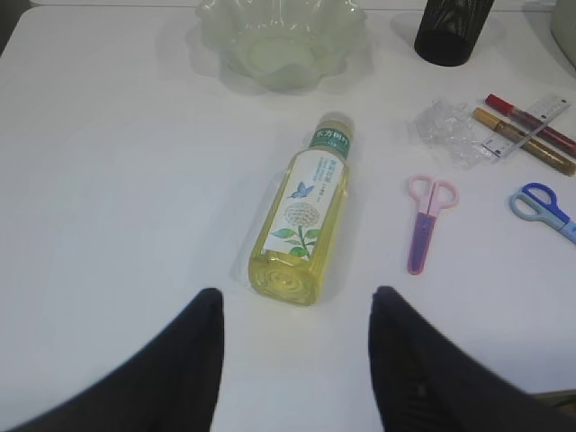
(1) If the blue scissors near <549, 213> is pushed straight away from the pink scissors near <430, 204>, which way does the blue scissors near <549, 213> slide in the image, right or left?
A. left
B. right
Solution: B. right
(2) Scanning the image like a line of English text, which would you come to first, the bottle near <291, 254> or the blue scissors near <549, 213>?
A. the bottle
B. the blue scissors
Solution: A. the bottle
(3) Which side of the pink scissors near <430, 204>, left or right, should a spoon go if it must sit between the pink scissors near <430, 204> and the bottle near <291, 254> in the picture?
A. left
B. right
Solution: A. left
